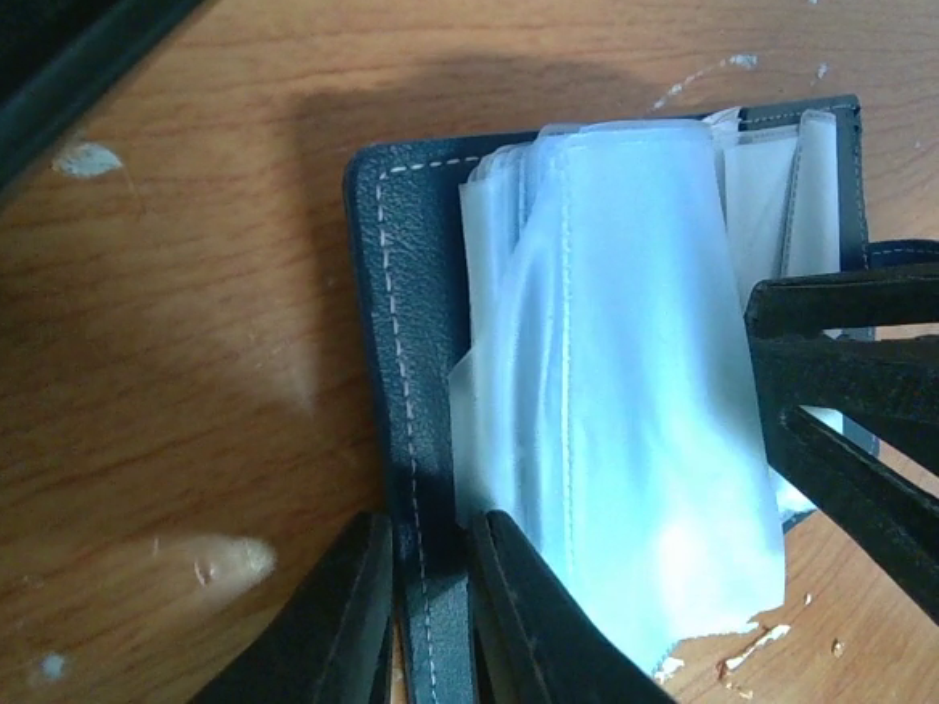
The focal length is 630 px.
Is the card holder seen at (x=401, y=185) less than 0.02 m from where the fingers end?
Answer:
no
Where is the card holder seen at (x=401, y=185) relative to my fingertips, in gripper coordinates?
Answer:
0.004 m left, then 0.052 m up, then 0.015 m forward
